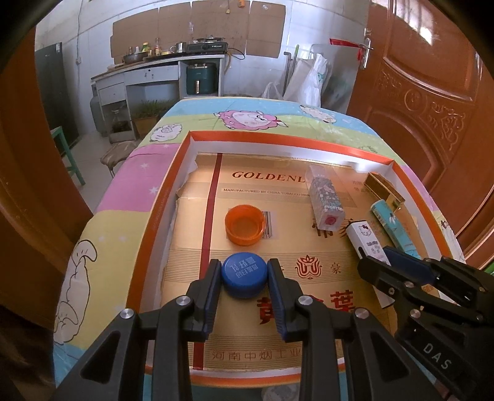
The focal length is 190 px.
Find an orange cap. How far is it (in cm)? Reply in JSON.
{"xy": [244, 220], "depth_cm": 14.7}
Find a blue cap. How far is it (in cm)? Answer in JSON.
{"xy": [244, 270], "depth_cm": 11.3}
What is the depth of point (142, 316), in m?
0.069
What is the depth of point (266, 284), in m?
0.124
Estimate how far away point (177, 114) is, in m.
0.329
